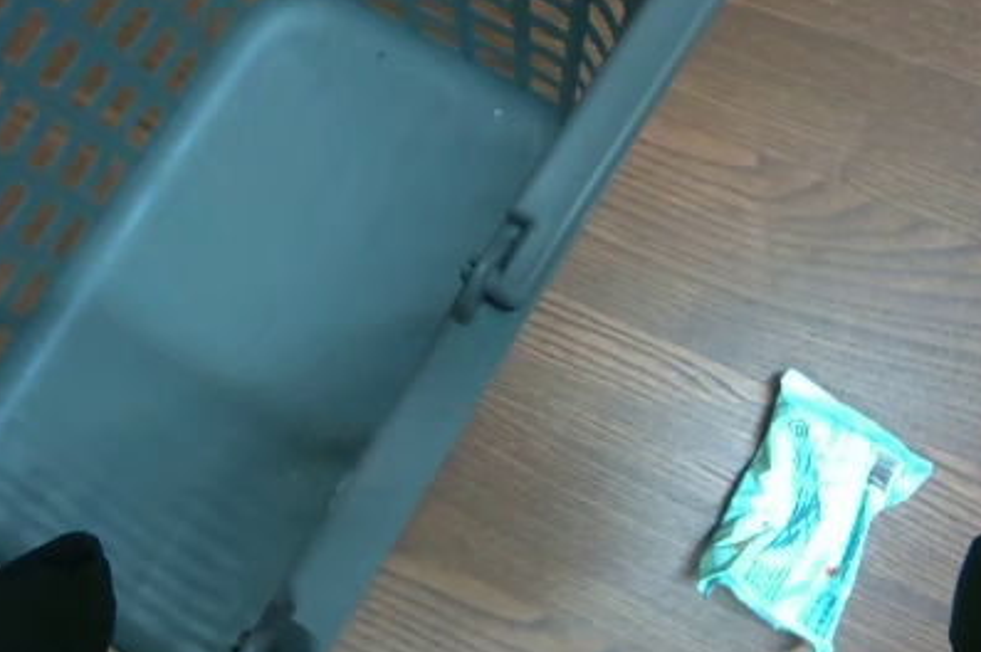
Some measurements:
How far does the TCP still need to travel forward to reach the level of the basket near (186, 112), in millimetres? Just the number.
395
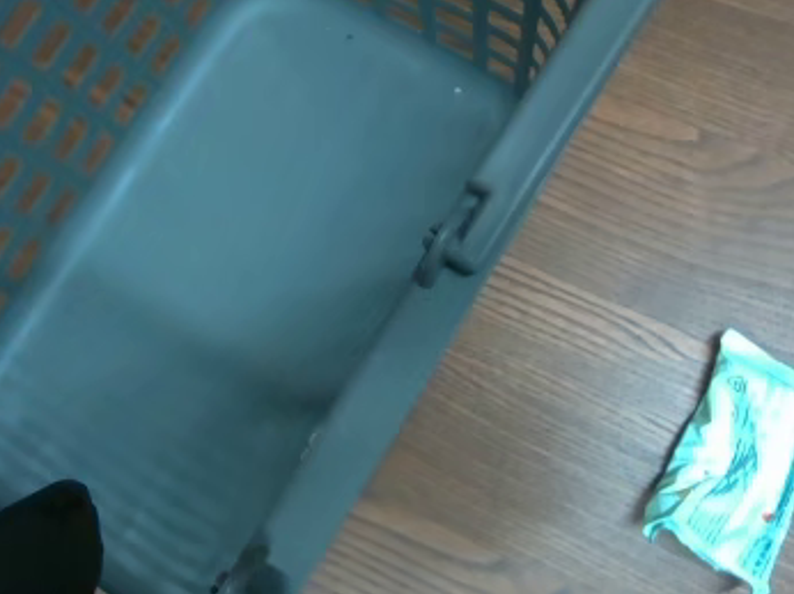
How far does the TCP still need to travel forward to reach the level of the basket near (168, 88), in millimetres? Just the number.
396
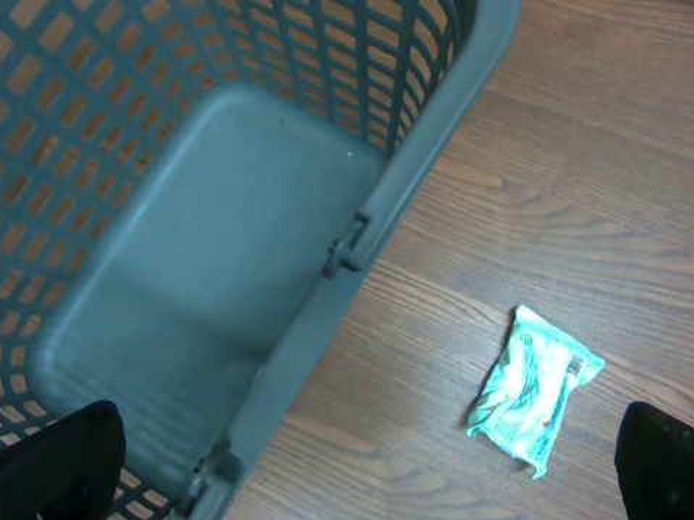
How far does the TCP still need to travel forward to reach the level of the basket near (167, 154), in millimetres? Just the number.
395
